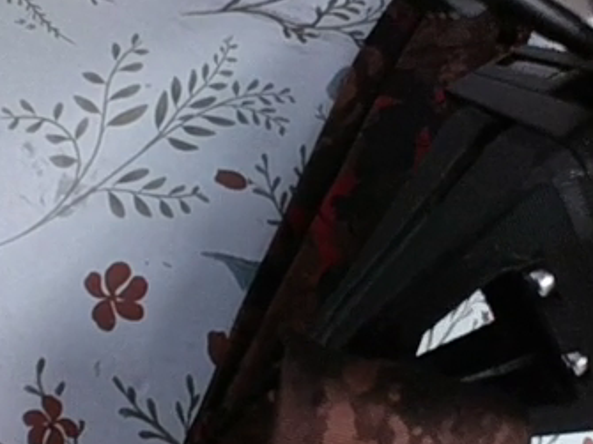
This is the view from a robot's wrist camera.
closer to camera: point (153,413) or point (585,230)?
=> point (585,230)
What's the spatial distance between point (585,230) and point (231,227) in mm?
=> approx. 100 mm
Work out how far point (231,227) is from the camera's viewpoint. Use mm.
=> approx. 165 mm
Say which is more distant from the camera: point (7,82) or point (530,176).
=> point (7,82)
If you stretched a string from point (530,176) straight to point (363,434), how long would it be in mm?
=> approx. 46 mm
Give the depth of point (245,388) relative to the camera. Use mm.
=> approx. 140 mm
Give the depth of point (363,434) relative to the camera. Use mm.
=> approx. 78 mm
